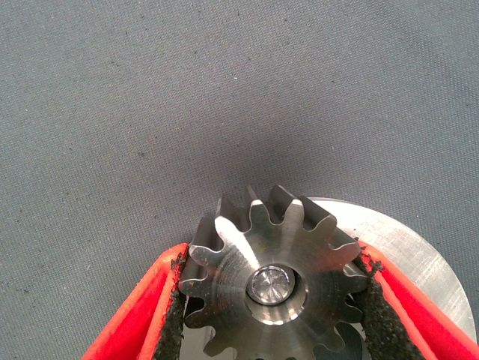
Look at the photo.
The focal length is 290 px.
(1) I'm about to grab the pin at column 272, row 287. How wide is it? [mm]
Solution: around 13 millimeters
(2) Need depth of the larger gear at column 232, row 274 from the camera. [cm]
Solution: around 7 centimeters
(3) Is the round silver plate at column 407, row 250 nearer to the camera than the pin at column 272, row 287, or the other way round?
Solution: the pin
